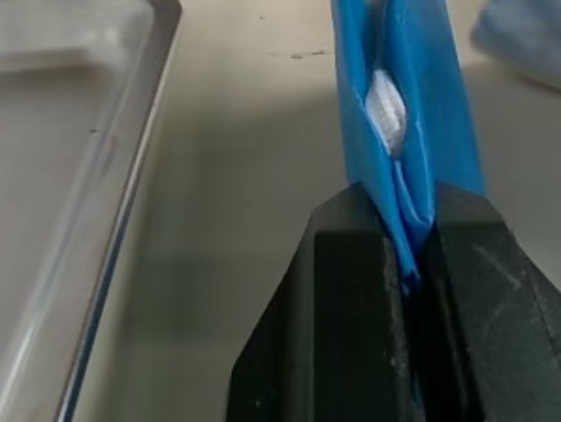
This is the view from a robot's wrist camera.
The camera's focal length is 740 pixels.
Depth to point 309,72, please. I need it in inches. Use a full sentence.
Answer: Point 309,72 appears at a camera distance of 10.3 in.
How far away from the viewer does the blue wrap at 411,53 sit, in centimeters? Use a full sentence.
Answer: The blue wrap at 411,53 sits 10.4 cm from the camera.
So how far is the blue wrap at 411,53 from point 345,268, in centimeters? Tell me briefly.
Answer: Straight-line distance, the blue wrap at 411,53 to point 345,268: 4.5 cm.
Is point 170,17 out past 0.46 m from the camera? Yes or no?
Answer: no
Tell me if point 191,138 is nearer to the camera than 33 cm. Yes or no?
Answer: yes
